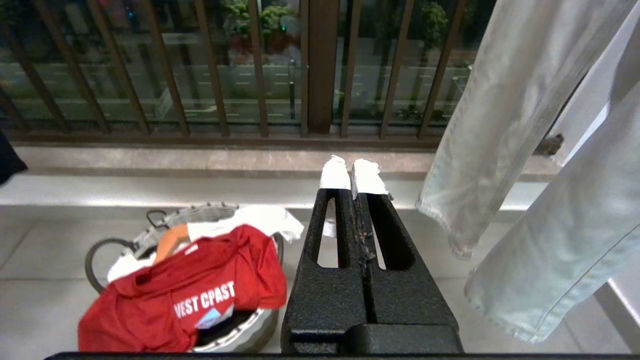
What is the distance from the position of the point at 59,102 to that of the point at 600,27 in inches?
50.73

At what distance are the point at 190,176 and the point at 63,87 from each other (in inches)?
17.60

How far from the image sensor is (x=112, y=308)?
0.605 m

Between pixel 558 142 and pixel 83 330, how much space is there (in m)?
1.352

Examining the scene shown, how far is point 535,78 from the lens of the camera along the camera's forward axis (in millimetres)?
423

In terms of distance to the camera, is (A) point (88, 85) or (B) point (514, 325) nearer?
(B) point (514, 325)

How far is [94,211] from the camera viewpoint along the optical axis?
1.157 meters

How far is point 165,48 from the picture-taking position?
0.879 meters

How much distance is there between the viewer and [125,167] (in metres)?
1.009

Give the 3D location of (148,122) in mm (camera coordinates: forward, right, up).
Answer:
(1044, -565, 188)

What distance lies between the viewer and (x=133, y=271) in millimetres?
702

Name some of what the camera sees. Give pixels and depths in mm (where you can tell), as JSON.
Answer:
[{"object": "wooden hanger", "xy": [169, 240]}, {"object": "laundry basket", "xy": [220, 212], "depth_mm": 835}, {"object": "pale jeans", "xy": [505, 124], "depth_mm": 494}, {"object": "white cloth", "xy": [259, 220], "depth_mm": 769}, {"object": "red garment", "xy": [199, 285], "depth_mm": 633}]

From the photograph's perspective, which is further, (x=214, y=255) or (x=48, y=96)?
(x=48, y=96)

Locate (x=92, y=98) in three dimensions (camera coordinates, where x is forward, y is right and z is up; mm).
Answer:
(959, -689, 245)

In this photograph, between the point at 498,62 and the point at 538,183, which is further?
the point at 538,183

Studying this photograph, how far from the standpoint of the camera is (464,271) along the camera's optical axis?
3.475 ft

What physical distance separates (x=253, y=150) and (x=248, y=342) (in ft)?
1.890

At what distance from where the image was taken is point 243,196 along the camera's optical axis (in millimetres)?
1138
